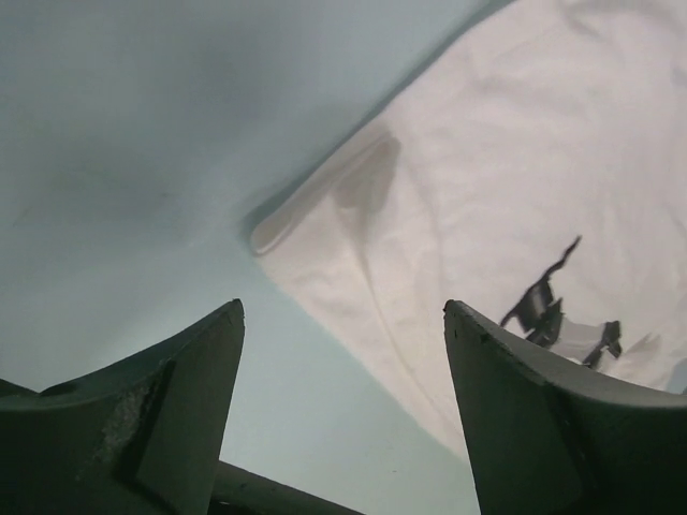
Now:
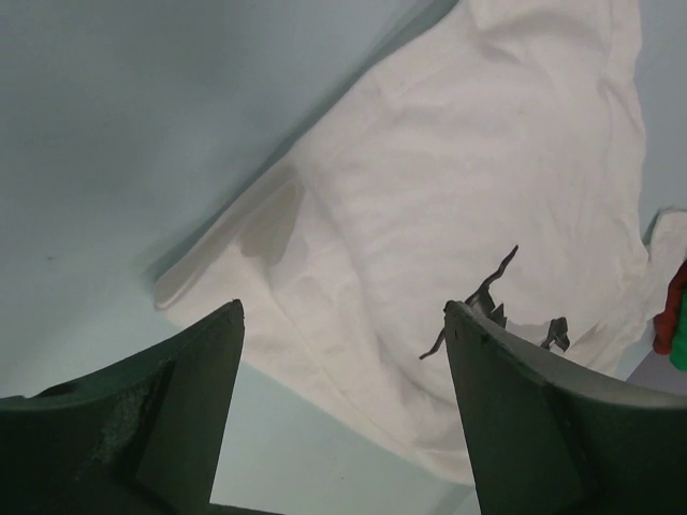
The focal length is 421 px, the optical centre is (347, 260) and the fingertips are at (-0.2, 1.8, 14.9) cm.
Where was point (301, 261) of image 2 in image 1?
[388, 221]
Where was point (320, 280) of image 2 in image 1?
[403, 244]
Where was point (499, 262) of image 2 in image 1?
[562, 252]
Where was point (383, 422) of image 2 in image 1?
[444, 405]
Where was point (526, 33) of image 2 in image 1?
[610, 10]
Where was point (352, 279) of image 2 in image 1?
[431, 247]
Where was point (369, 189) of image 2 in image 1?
[451, 158]
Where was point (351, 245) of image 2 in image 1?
[432, 212]
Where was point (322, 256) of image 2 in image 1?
[407, 219]
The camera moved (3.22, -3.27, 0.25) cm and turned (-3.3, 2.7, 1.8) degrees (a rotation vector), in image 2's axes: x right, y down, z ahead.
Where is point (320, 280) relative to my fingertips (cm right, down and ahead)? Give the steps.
Same point in image 1: (403, 244)
Lens distortion: small
Without the rotation = (403, 244) rotated by (3.3, -2.7, -1.8) degrees = (382, 218)
Parallax in x = 382 − 320 = 62 px
Pixels from centre = 382 − 347 = 35 px
Depth = (focal length × move right − pixels from centre × move ahead) / parallax = (421 × 3.22 − 35 × 0.25) / 62 = (1355.62 − 8.75) / 62 = 1346.87 / 62 = 21.7 cm
Right of the camera = (x − centre x) × depth / focal length = (320 − 347) × 21.7 / 421 = -1.4 cm
Down from the camera = (y − centre y) × depth / focal length = (280 − 260) × 21.7 / 421 = 1.0 cm
From the fingertips = (right, down, depth) − fingertips = (-1.4, 1.0, 21.7) − (-0.2, 1.8, 14.9) = (-1.2, -0.8, 6.8) cm
Would the fingertips close on that exact spot? no
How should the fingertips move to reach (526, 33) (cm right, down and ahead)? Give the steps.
Same point in image 1: (610, 10)
Lens distortion: small
Without the rotation = (610, 10) rotated by (3.3, -2.7, -1.8) degrees = (584, -24)
Parallax in x = 584 − 526 = 58 px
Pixels from centre = 584 − 347 = 237 px
Depth = (focal length × move right − pixels from centre × move ahead) / parallax = (421 × 3.22 − 237 × 0.25) / 58 = (1355.62 − 59.25) / 58 = 1296.37 / 58 = 22.4 cm
Right of the camera ≈ 9.7 cm
Down from the camera ≈ -12.3 cm
From the fingertips = (right, down, depth) − fingertips = (9.7, -12.3, 22.4) − (-0.2, 1.8, 14.9) = (9.9, -14.1, 7.5) cm
Would the fingertips close on that exact spot? no
